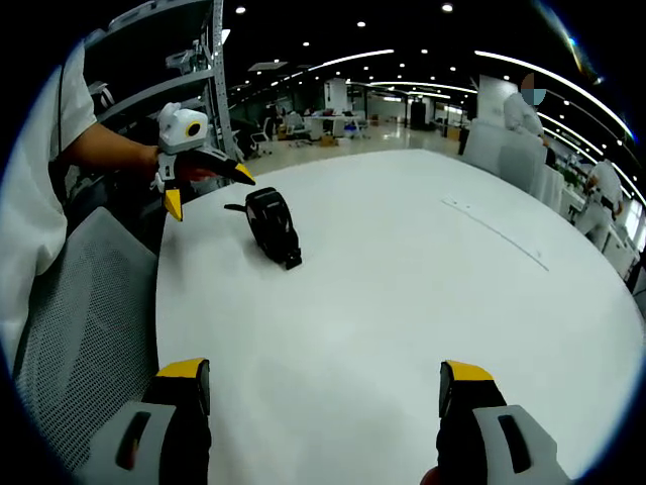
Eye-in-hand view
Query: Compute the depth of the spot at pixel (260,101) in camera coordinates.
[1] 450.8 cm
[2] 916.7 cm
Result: [1]
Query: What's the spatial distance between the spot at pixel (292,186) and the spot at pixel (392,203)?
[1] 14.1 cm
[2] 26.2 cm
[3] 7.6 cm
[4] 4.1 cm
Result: [2]
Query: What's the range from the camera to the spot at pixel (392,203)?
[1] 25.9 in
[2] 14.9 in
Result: [2]
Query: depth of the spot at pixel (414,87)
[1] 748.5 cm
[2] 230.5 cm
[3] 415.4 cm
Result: [3]
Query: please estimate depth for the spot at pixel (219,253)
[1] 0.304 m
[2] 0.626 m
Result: [1]
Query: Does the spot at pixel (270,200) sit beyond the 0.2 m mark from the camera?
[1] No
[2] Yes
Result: [2]
